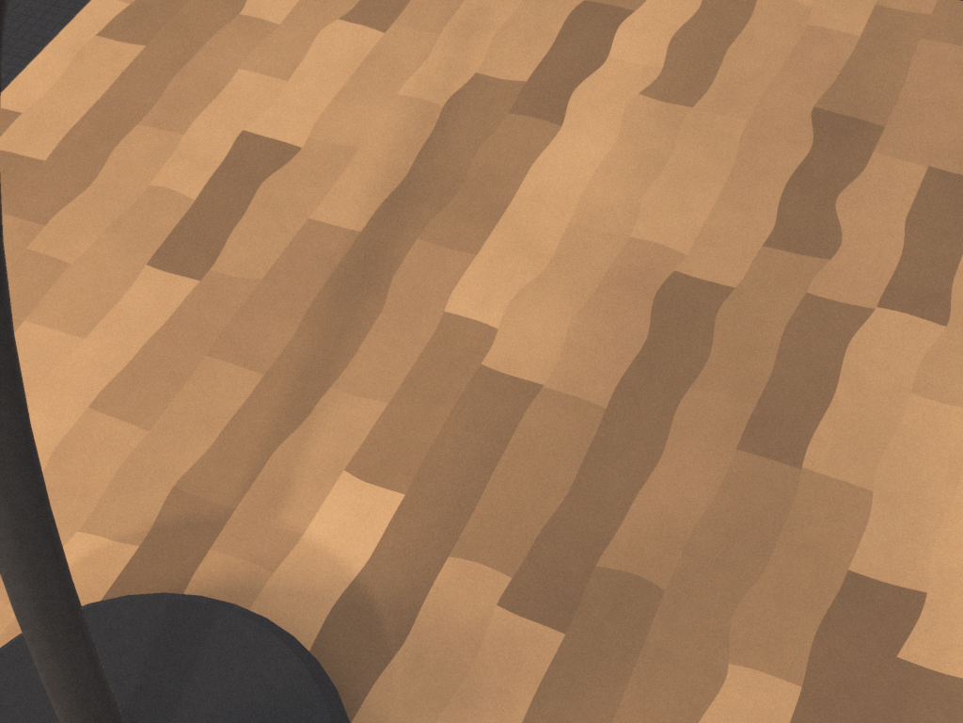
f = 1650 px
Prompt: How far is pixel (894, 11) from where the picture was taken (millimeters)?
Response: 698

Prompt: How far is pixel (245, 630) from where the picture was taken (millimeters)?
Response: 493

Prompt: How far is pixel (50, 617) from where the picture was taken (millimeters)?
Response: 385

